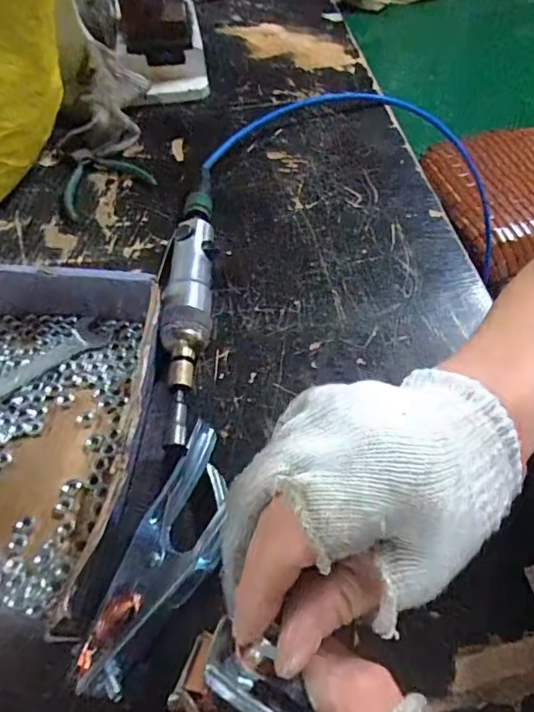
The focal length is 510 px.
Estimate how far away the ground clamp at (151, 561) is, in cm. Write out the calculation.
Opposite edges: (216, 434), (85, 696)
True span parallel to the image plane ≈ 19.4 cm
Span in the image = √((216 - 85)² + (696 - 434)²) = 293 px
Distance from the camera = focal length × true span / span in the image = 510 × 19.4 / 293 = 33.8 cm
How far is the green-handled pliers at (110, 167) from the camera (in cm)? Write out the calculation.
Opposite edges: (63, 212), (149, 172)
True span parallel to the image plane ≈ 10.7 cm
Span in the image = √((149 - 63)² + (212 - 172)²) = 95 px
Distance from the camera = focal length × true span / span in the image = 510 × 10.7 / 95 = 57.4 cm
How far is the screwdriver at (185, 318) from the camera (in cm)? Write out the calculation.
Opposite edges: (185, 204), (185, 444)
True span parallel to the image plane ≈ 21.4 cm
Span in the image = 444 - 204 = 240 px
Distance from the camera = focal length × true span / span in the image = 510 × 21.4 / 240 = 45.5 cm
